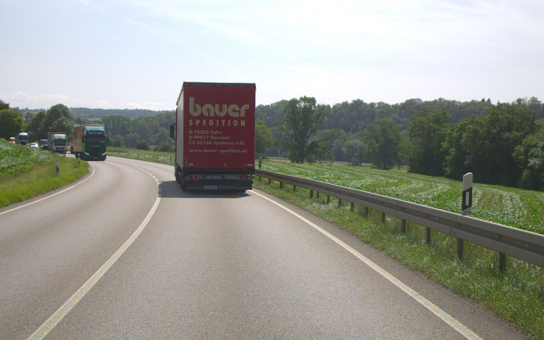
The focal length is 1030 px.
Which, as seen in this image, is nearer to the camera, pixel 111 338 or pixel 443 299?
pixel 111 338

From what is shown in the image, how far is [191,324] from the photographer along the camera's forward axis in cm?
912

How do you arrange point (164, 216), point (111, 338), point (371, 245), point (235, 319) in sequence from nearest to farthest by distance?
point (111, 338) → point (235, 319) → point (371, 245) → point (164, 216)

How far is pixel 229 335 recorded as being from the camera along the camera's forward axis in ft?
28.0

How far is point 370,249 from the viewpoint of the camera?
1632cm

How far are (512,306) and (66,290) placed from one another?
4.76 meters

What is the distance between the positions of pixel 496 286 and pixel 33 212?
1631 cm

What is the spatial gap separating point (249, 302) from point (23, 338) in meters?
2.74

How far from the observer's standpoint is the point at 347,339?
8.45m

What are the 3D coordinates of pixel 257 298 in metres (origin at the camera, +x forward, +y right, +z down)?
(10.67, -0.15, 1.32)

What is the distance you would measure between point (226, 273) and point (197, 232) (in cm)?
607

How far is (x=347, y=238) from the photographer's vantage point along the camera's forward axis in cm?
1806

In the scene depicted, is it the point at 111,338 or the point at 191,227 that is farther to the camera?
the point at 191,227

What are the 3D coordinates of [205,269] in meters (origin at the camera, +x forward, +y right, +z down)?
(13.34, -0.86, 1.28)

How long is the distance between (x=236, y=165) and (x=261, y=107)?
2.17 metres

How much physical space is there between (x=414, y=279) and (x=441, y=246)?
2.60 meters

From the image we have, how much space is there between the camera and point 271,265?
13856 mm

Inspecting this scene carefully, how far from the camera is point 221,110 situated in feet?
116

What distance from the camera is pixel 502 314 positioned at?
9678 millimetres

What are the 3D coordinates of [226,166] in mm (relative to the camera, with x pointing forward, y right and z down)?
(35248, -1555, -118)

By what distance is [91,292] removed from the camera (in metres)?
11.1

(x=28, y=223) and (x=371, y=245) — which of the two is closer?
(x=371, y=245)

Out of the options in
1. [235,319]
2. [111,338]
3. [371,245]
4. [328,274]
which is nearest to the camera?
[111,338]
